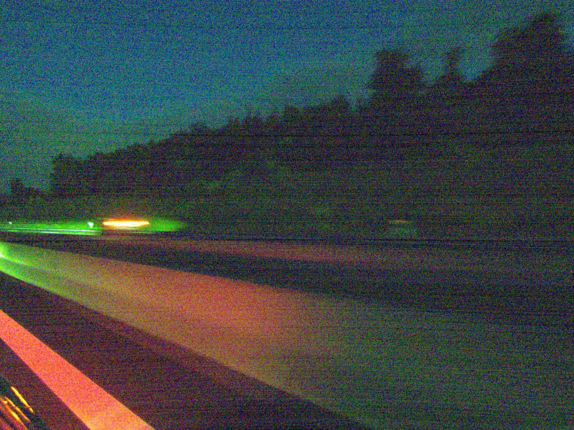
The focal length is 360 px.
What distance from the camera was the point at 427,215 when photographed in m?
24.8

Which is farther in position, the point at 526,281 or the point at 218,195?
the point at 218,195

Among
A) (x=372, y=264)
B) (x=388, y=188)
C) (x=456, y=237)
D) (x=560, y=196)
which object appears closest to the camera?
(x=372, y=264)

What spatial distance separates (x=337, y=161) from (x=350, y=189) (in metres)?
24.8

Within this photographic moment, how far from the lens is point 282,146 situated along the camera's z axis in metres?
65.6

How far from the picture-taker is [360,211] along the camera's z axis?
29.0 meters

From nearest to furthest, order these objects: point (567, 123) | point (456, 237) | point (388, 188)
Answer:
point (456, 237) < point (388, 188) < point (567, 123)

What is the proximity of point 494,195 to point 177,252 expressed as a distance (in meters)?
23.3

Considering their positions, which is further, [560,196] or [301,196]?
[301,196]

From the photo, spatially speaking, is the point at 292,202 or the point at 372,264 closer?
the point at 372,264

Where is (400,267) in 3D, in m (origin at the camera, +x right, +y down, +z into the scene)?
(1.36, 0.61, 4.26)

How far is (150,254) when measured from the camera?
27.4 ft

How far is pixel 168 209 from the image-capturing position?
53023 mm

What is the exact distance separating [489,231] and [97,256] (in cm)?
2018

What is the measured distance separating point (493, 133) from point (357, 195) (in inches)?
1017

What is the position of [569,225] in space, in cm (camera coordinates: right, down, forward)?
(1502, 53, 1876)

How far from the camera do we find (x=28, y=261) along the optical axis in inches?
361

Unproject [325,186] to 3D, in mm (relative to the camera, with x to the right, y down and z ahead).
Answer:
(4011, -2949, 37293)

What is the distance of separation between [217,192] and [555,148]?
36.9m

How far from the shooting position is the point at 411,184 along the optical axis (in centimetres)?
2999

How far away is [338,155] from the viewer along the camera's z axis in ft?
208

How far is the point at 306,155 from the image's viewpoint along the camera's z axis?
64158mm

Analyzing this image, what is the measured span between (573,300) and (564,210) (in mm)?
21597
